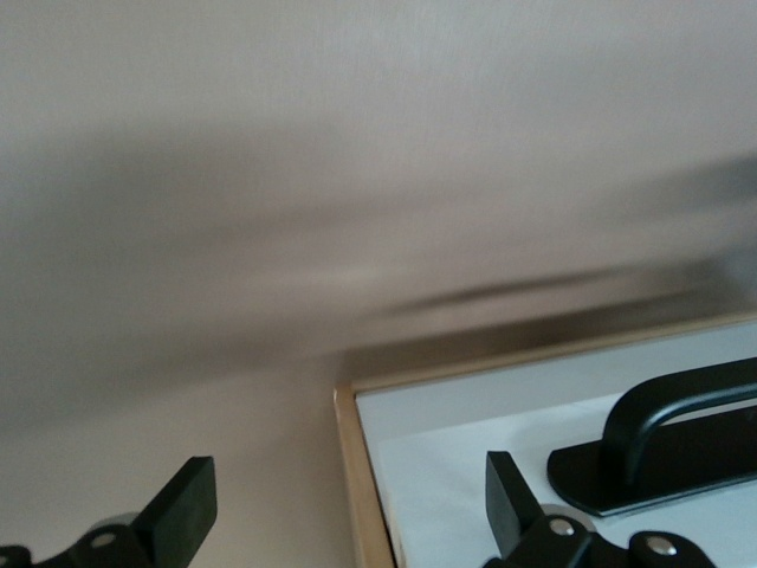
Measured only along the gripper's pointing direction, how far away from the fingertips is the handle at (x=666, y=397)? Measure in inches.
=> Roughly 1.6 inches ahead of the tips.
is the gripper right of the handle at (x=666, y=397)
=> No.
